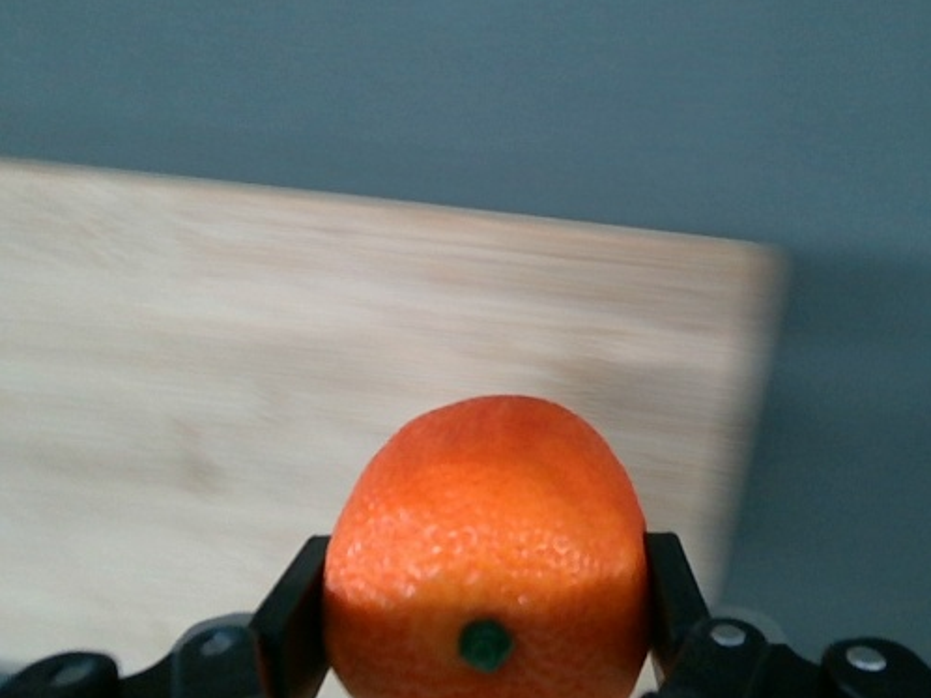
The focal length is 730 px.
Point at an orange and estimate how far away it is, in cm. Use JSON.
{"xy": [486, 567], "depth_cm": 12.1}
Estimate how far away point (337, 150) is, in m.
0.265
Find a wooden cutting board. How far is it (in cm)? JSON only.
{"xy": [180, 362], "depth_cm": 28.6}
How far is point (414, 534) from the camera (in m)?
0.125
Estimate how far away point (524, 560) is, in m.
0.123
